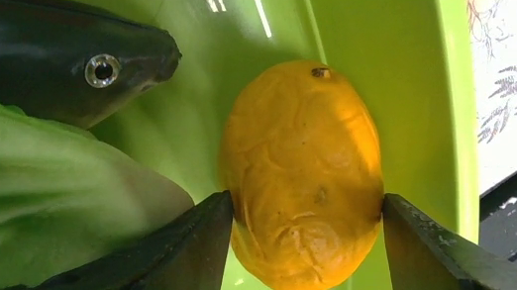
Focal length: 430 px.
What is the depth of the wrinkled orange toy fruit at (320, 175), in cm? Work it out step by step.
True size: about 4.9 cm
Opposite edges: (230, 190), (380, 166)
Size in pixels = sqrt((380 - 230)^2 + (190 - 166)^2) = 152 px
Depth = focal length * true size / size in pixels = 430 * 4.9 / 152 = 13.9 cm
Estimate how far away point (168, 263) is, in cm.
8.5
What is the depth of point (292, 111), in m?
0.131
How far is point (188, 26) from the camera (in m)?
0.156
